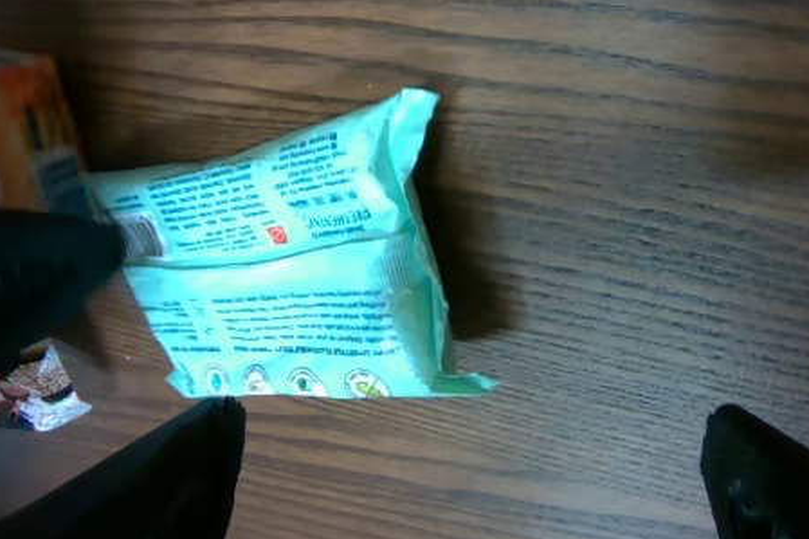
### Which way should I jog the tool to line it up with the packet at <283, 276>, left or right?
Left for the packet at <283, 276>.

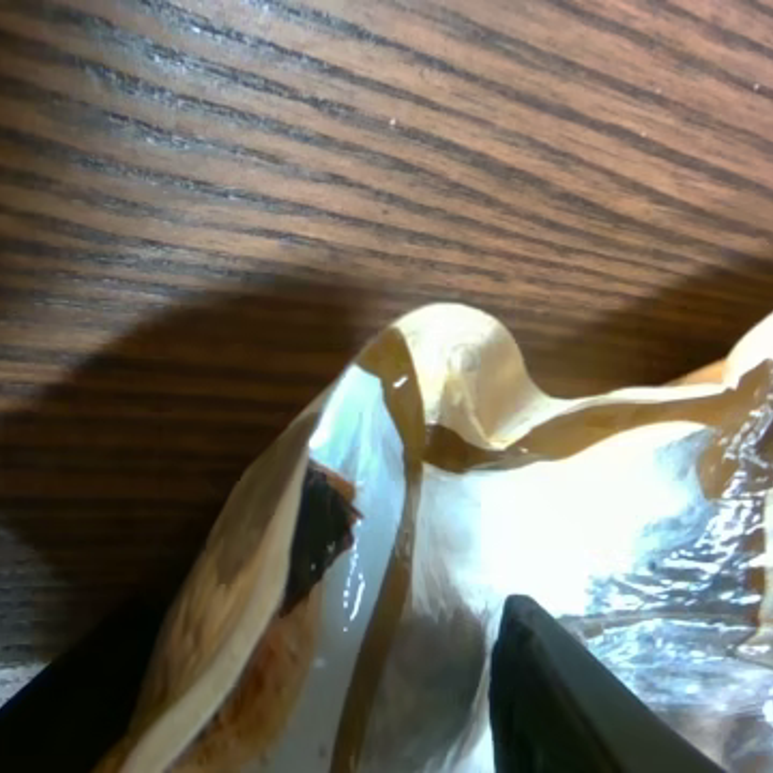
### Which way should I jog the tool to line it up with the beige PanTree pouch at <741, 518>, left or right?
Right for the beige PanTree pouch at <741, 518>.

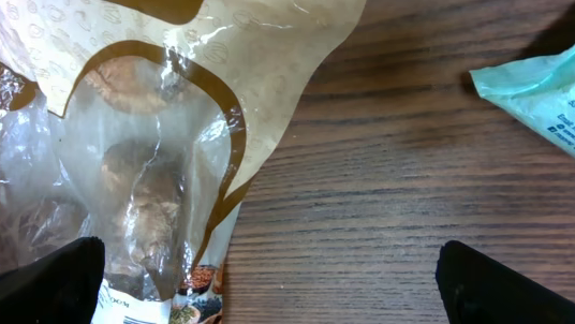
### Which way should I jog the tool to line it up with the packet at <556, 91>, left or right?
Right for the packet at <556, 91>.

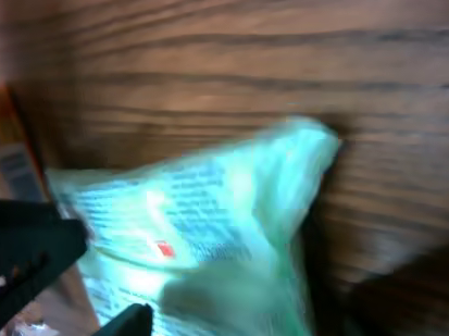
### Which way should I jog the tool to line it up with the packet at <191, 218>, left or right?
Left for the packet at <191, 218>.

